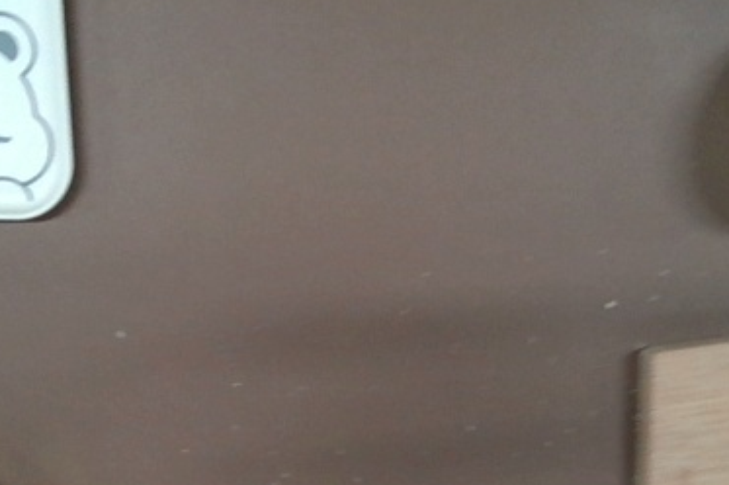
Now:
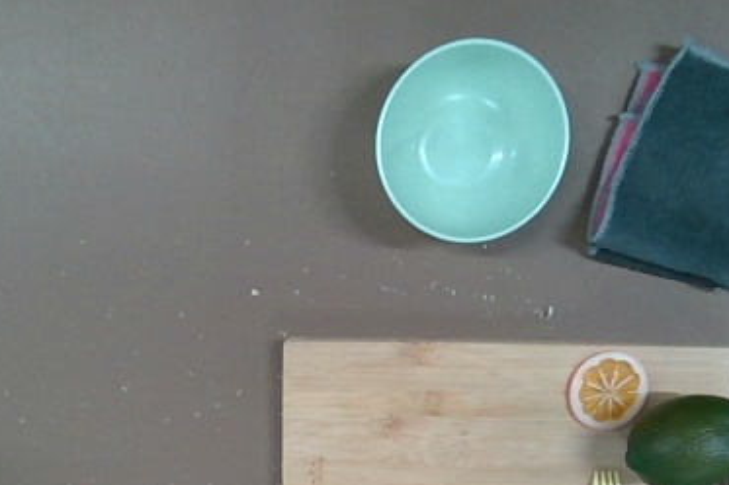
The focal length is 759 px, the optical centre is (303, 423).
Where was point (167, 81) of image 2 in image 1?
[515, 84]
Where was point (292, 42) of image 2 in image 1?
[652, 24]
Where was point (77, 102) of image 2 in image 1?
[416, 120]
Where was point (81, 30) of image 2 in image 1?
[419, 38]
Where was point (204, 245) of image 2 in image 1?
[556, 261]
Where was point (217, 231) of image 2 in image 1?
[571, 244]
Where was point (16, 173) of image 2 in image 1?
[348, 208]
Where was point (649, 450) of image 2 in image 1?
out of view
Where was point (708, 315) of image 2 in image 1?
out of view
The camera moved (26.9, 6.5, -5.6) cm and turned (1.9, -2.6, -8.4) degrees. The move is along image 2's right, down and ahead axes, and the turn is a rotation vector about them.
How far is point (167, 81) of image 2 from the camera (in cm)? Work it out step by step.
In image 1: (515, 84)
Lens distortion: small
Corrected for the turn = (515, 84) rotated by (-1.9, 2.6, 8.4) degrees = (595, 146)
Parallax in x = 595 - 167 = 428 px
Pixels from centre = 595 - 303 = 292 px
Depth = (focal length * move right - pixels from centre * move ahead) / parallax = (759 * 26.9 - 292 * (-5.6)) / 428 = (20417.1 - (-1635.2)) / 428 = 22052.3 / 428 = 51.5 cm
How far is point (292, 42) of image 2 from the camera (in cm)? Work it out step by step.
In image 1: (652, 24)
Lens distortion: small
Corrected for the turn = (652, 24) rotated by (-1.9, 2.6, 8.4) degrees = (742, 104)
Parallax in x = 742 - 292 = 450 px
Pixels from centre = 742 - 303 = 439 px
Depth = (focal length * move right - pixels from centre * move ahead) / parallax = (759 * 26.9 - 439 * (-5.6)) / 450 = (20417.1 - (-2458.4)) / 450 = 22875.5 / 450 = 50.8 cm
